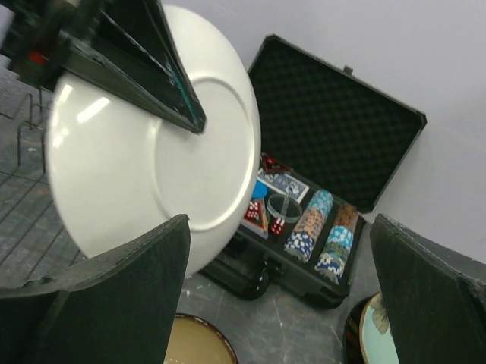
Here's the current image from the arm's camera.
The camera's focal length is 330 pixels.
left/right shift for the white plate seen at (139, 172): Left: 8.1 centimetres
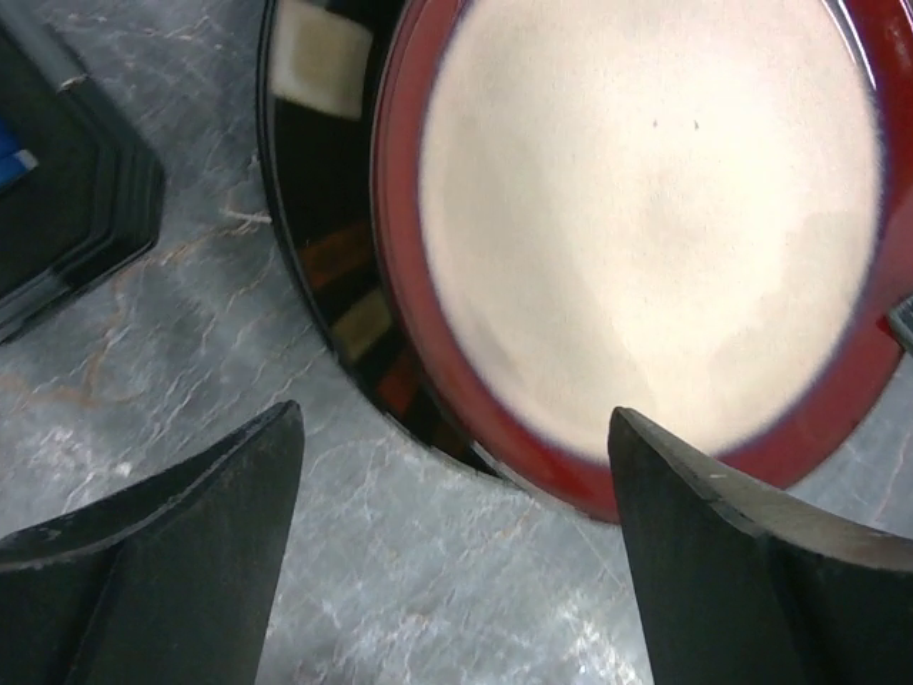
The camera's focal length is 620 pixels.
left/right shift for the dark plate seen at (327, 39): Left: 3.2 centimetres
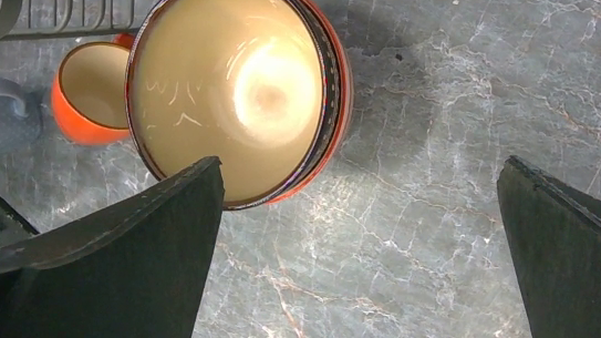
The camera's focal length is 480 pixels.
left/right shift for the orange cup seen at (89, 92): Left: 17.2 centimetres
